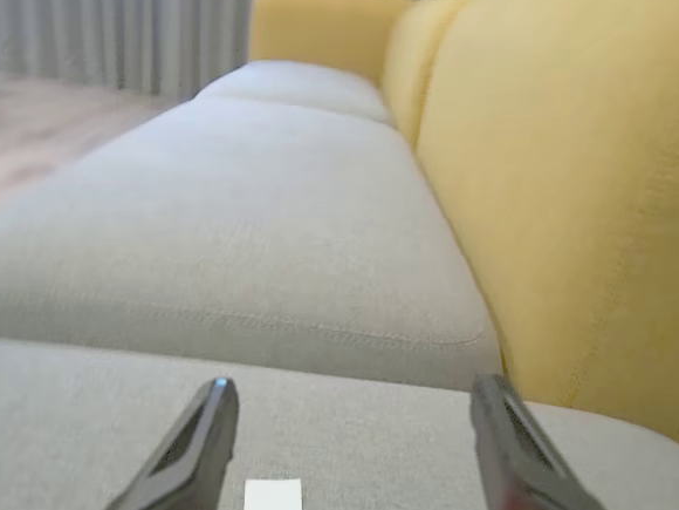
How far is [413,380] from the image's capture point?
500 mm

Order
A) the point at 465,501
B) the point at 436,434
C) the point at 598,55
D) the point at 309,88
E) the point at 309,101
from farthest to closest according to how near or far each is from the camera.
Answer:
the point at 309,88
the point at 309,101
the point at 598,55
the point at 436,434
the point at 465,501

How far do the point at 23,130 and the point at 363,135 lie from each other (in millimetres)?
1710

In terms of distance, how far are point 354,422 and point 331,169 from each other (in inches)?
24.27

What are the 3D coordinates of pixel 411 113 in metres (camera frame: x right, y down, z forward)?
(0.186, -0.361, 1.571)

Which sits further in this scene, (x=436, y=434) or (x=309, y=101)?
(x=309, y=101)

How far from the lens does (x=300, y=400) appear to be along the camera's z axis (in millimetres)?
334

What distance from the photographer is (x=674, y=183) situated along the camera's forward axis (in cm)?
42.1

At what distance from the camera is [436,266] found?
0.626 meters

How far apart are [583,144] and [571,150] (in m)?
0.021

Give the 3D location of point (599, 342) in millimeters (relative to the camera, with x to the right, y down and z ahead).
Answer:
(216, 73, 471)

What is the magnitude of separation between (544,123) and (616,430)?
0.352 metres

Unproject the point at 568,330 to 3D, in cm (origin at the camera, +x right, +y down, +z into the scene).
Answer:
(19.8, 6.4, 49.2)

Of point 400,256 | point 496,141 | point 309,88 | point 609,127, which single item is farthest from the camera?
point 309,88

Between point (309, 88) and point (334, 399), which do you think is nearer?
point (334, 399)

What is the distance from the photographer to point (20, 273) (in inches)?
19.69

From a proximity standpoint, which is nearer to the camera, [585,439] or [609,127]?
[585,439]

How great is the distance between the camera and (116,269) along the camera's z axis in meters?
0.514

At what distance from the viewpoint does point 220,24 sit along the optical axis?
11.196 ft

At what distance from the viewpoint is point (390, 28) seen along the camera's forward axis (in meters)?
2.560

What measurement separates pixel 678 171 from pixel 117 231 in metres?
0.478

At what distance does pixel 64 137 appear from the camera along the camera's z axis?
90.54 inches

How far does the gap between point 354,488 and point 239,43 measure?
347.3 centimetres
